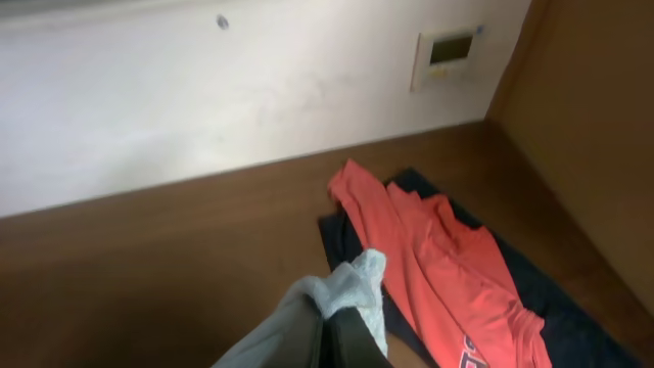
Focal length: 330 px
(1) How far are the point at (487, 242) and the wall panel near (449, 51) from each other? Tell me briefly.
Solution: About 373 mm, straight-line.
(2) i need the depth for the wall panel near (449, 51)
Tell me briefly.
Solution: About 650 mm from the camera.
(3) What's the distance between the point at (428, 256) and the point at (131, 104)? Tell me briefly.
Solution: My estimate is 588 mm.
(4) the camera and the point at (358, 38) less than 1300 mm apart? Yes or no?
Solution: yes
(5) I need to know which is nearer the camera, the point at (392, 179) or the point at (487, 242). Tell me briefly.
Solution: the point at (487, 242)
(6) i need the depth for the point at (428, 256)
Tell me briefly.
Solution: Around 573 mm.
